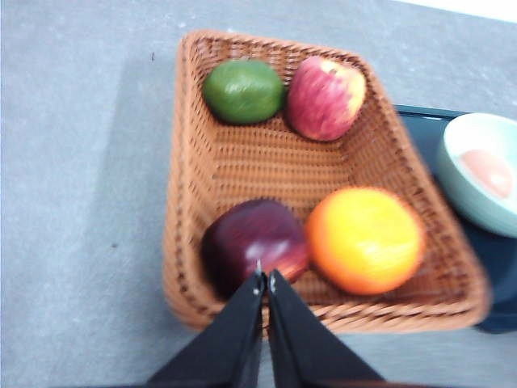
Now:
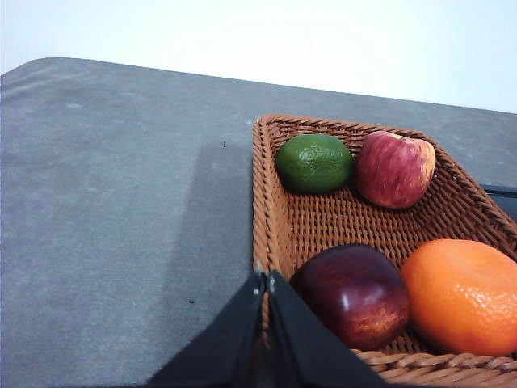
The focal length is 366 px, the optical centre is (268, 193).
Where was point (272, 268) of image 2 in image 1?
[180, 232]
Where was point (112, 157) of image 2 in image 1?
[22, 76]
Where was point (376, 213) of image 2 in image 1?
[304, 145]
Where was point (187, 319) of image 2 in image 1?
[111, 264]
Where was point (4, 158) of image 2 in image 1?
out of view
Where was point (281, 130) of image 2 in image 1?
[211, 50]
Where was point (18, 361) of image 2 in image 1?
out of view
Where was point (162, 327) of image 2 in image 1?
[86, 273]
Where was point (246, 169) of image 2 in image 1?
[176, 90]
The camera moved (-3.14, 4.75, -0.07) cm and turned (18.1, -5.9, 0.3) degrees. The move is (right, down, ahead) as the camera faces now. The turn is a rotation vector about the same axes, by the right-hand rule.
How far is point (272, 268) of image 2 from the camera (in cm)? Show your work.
Same point in image 1: (180, 232)
Lens distortion: small
With the camera's turn undone = (180, 232) rotated by (-18.1, 5.9, -0.3) degrees = (214, 356)
Disparity in y = 356 - 268 = 88 px
Pixels from centre = 356 - 193 = 163 px
Depth = (focal length · move down - pixels from centre · move ahead) / disparity = (366 · 4.75 - 163 · (-0.07)) / 88 = (1738.5 - (-11.41)) / 88 = 1749.91 / 88 = 19.9 cm
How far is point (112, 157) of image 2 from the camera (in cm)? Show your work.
Same point in image 1: (22, 76)
Lens distortion: small
With the camera's turn undone = (22, 76) rotated by (-18.1, 5.9, -0.3) degrees = (83, 200)
Disparity in y = 200 - 157 = 43 px
Pixels from centre = 200 - 193 = 7 px
Depth = (focal length · move down - pixels from centre · move ahead) / disparity = (366 · 4.75 - 7 · (-0.07)) / 43 = (1738.5 - (-0.49)) / 43 = 1738.99 / 43 = 40.4 cm
